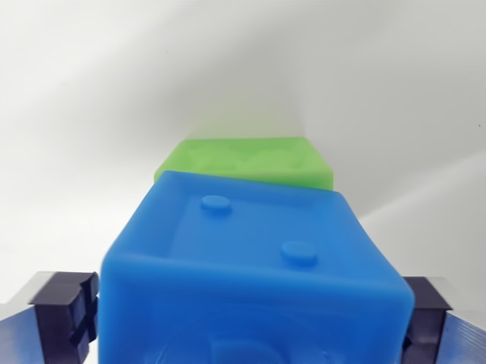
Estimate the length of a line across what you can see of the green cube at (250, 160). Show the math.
Actual span: about 5.6 cm
Edge pixels: (169, 156), (326, 164)
Span in pixels = sqrt((326 - 169)^2 + (164 - 156)^2) = 157 px
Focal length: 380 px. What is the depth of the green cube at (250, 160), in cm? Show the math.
Distance = focal length * actual span / span in pixels = 380 * 5.6 / 157 = 13.6 cm
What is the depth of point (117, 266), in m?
0.07
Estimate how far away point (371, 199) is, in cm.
17.1
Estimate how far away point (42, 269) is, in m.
0.18
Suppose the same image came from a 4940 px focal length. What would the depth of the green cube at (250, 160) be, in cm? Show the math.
Distance = focal length * actual span / span in pixels = 4940 * 5.6 / 157 = 176.2 cm
